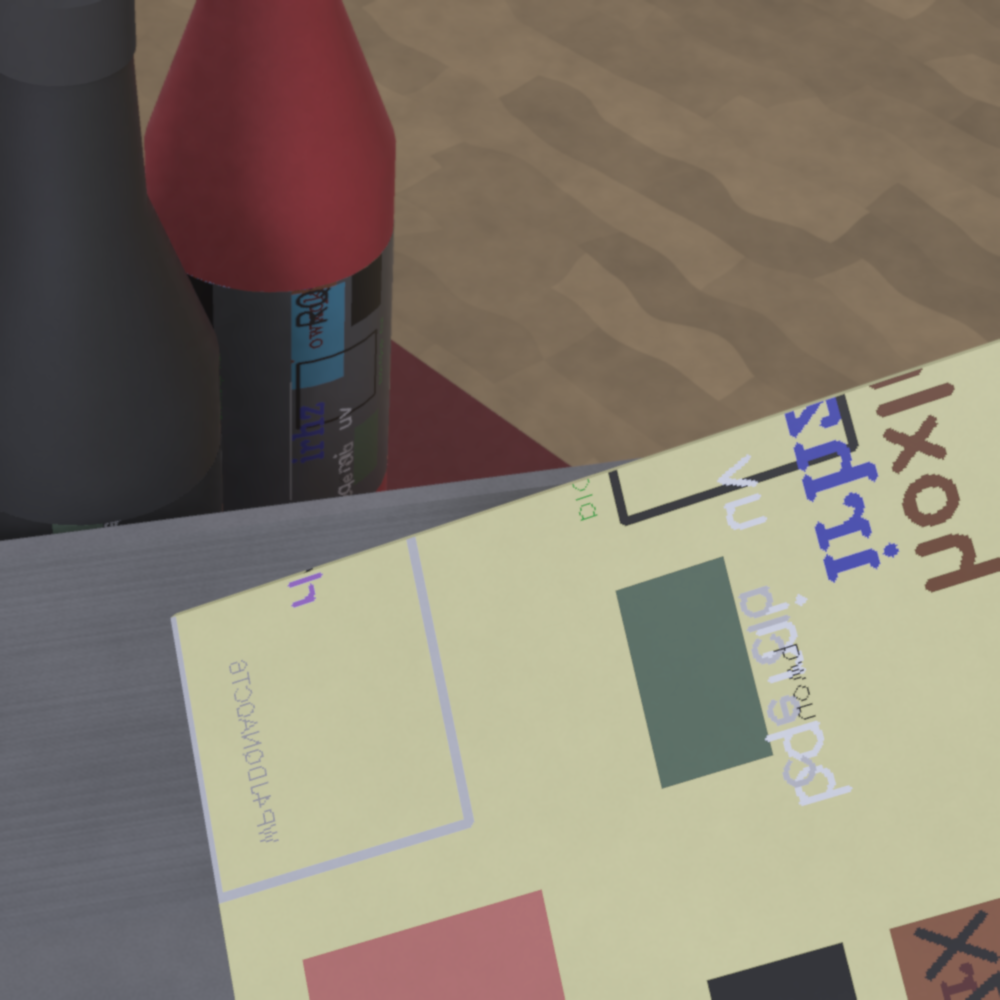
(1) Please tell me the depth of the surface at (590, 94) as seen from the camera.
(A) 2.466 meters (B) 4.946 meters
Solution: A
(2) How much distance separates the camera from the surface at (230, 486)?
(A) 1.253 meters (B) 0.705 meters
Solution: B
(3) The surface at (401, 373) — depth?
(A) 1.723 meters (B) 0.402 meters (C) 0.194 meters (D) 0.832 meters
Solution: D
